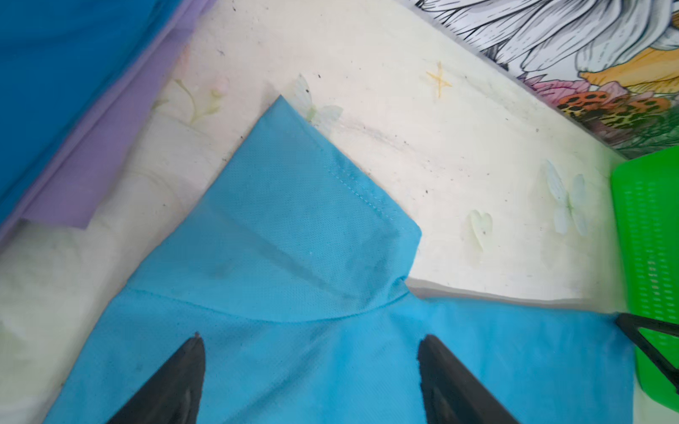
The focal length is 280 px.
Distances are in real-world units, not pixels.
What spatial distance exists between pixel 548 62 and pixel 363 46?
0.904 ft

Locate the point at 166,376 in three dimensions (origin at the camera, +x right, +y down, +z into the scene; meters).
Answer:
(-0.046, 0.040, 0.074)

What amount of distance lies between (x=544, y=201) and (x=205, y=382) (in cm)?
38.5

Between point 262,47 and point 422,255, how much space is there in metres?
0.187

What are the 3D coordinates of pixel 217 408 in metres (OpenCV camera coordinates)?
(-0.063, 0.093, 0.146)

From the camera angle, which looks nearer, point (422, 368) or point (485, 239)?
point (422, 368)

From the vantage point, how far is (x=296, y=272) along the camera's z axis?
0.176 meters

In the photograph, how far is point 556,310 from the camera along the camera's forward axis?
33.9cm

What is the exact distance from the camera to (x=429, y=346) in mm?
95

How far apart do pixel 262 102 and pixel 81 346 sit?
0.148 m

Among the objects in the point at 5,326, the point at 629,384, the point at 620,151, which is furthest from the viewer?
the point at 620,151

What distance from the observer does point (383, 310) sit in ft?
0.668

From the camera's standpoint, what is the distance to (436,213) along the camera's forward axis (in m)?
0.254

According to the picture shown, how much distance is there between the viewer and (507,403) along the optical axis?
277 mm

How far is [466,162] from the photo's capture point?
0.283 m

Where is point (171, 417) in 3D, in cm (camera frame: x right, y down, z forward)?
(-4.4, 5.0, 7.4)

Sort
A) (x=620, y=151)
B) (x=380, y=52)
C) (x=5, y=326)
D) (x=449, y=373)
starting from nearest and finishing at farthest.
(x=449, y=373) → (x=5, y=326) → (x=380, y=52) → (x=620, y=151)

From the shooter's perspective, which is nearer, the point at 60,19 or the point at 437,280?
the point at 60,19

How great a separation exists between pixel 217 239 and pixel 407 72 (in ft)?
0.673

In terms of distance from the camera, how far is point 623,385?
39.8 centimetres

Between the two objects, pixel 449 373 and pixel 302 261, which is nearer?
pixel 449 373

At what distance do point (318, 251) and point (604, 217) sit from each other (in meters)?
0.467

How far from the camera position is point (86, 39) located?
0.092m
